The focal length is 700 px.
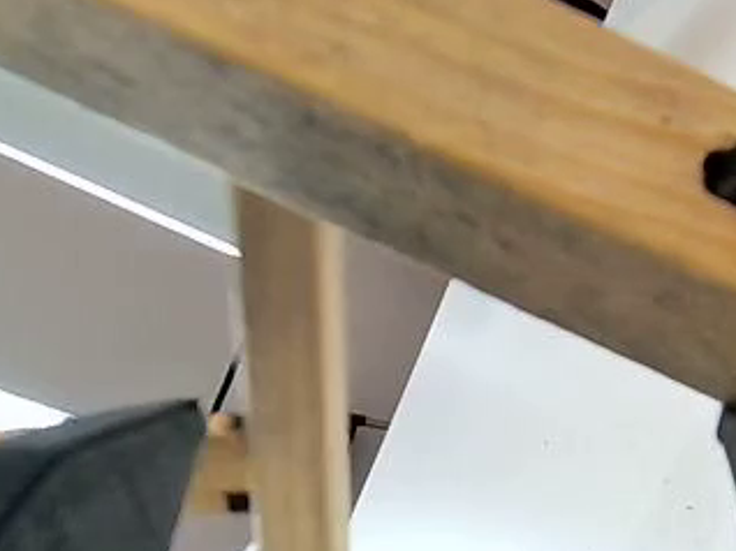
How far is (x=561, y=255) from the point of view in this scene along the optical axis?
79mm

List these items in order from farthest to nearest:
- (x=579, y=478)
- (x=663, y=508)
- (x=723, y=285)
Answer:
(x=579, y=478), (x=663, y=508), (x=723, y=285)

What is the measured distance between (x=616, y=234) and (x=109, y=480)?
0.062m

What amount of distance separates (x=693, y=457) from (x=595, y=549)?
0.068m

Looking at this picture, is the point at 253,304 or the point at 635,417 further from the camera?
the point at 635,417

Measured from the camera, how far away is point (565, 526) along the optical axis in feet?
1.107

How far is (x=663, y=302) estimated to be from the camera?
0.251 ft

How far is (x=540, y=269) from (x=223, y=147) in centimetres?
4.0

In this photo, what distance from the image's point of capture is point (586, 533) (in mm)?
317

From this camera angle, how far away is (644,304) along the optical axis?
7.8 centimetres

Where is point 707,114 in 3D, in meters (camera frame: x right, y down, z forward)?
(0.040, -0.019, 0.084)

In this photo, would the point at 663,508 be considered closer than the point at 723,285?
No

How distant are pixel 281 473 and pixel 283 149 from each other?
0.095 m

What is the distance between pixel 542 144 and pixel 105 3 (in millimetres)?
48

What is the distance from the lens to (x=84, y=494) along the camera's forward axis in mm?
74

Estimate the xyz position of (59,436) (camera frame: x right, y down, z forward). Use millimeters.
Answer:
(-33, 17, 77)

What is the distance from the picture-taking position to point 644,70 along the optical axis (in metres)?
0.086

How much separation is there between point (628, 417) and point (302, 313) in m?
0.246

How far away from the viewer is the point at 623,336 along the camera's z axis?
8.2 cm

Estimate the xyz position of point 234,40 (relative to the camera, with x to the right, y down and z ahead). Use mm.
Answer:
(-13, -24, 80)

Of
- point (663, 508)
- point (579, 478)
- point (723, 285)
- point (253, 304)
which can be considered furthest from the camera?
point (579, 478)

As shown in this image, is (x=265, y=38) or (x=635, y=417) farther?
(x=635, y=417)

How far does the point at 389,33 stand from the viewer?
84 mm
